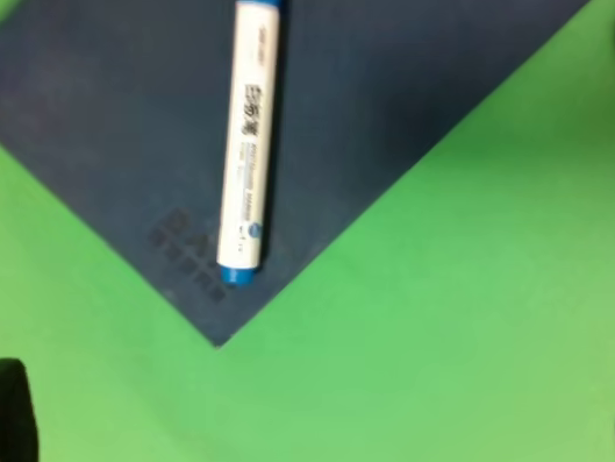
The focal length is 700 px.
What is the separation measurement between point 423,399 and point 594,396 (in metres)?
0.08

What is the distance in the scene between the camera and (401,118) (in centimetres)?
28.3

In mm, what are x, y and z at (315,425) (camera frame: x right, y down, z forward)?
(4, 90, 330)

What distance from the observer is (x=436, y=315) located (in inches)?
12.47

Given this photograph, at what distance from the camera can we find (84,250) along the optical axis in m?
0.31

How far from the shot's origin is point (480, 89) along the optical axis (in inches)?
11.06

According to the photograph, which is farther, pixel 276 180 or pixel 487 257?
pixel 487 257

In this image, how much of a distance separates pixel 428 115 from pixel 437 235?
0.05 m

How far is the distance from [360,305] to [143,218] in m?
0.10

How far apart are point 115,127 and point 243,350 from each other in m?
0.11

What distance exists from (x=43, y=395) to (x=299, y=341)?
0.12m

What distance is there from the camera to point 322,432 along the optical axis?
0.33m

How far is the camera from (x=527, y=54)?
0.914ft

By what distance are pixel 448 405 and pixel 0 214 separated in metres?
0.22

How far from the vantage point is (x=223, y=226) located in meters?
0.28

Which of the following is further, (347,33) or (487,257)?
(487,257)

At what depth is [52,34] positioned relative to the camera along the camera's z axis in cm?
28.4

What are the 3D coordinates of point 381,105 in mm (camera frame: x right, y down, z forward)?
(29, -50, 281)

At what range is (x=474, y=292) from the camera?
0.31 meters

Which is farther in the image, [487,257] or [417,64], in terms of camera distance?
[487,257]

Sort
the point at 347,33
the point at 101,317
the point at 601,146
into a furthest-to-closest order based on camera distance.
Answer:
the point at 101,317 > the point at 601,146 > the point at 347,33

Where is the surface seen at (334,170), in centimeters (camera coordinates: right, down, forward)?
(1.1, -2.5, 28.9)

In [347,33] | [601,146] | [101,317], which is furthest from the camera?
[101,317]
